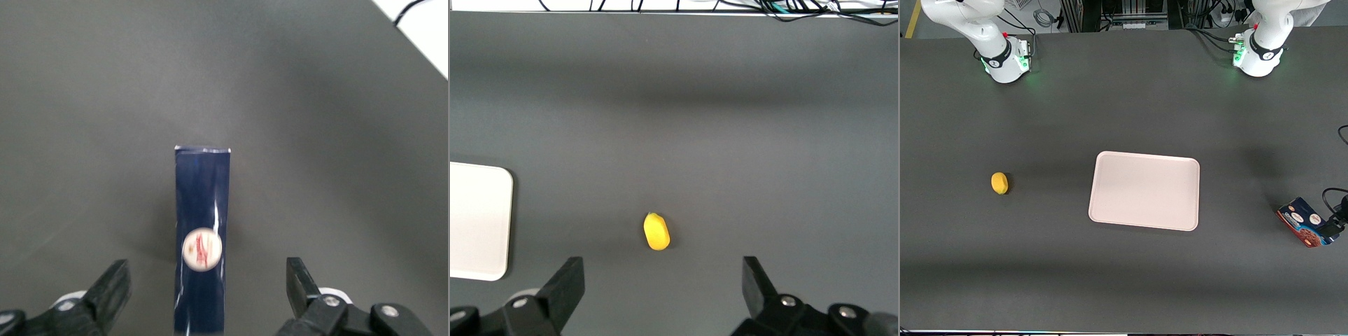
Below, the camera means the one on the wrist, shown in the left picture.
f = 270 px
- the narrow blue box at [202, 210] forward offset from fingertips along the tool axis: 2.0in
